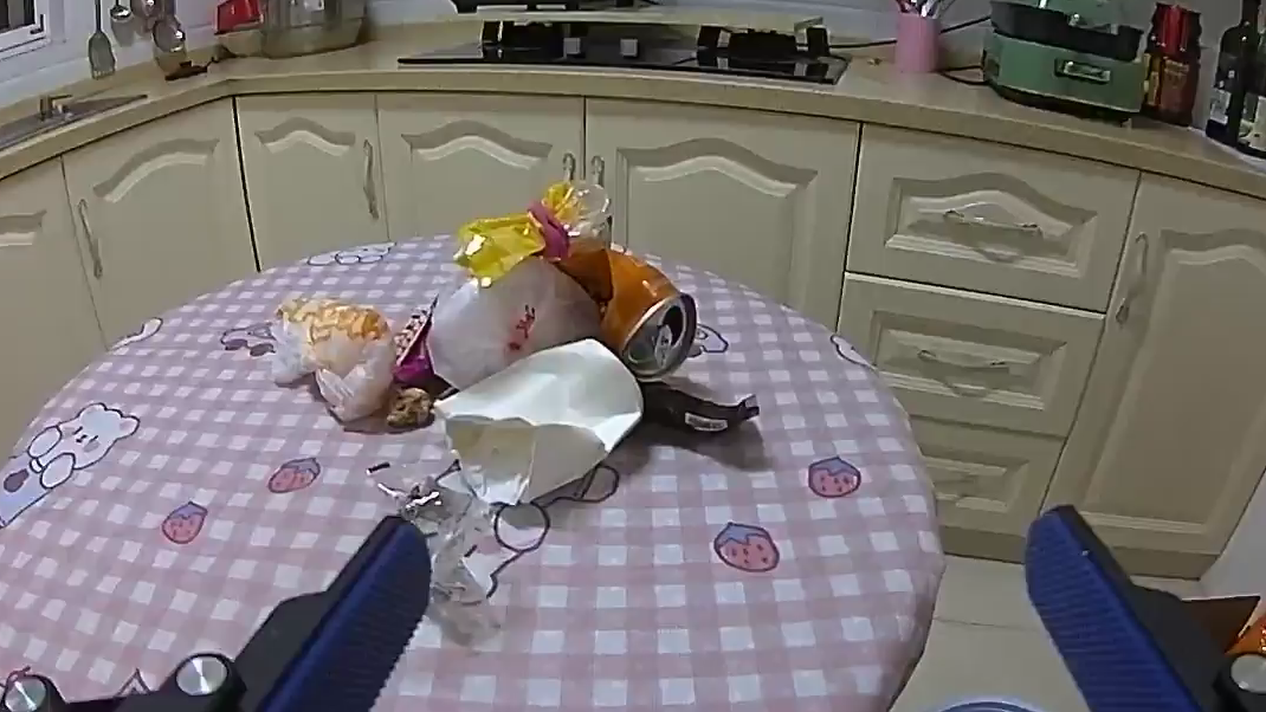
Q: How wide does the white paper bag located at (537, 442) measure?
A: 9.4 centimetres.
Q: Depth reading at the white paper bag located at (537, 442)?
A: 30.8 centimetres.
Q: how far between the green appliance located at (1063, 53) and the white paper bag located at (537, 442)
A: 97.4 centimetres.
